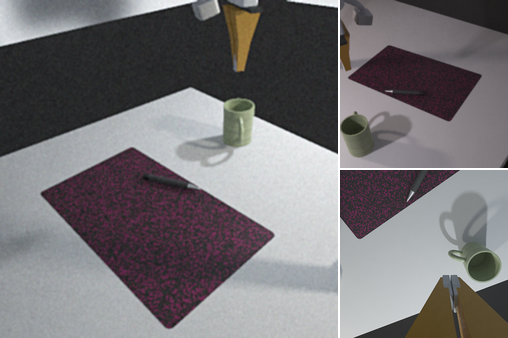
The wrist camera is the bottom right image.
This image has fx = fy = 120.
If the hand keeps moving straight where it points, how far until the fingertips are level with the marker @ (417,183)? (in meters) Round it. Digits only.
0.19
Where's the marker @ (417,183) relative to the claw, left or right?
left
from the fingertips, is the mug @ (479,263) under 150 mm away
No.
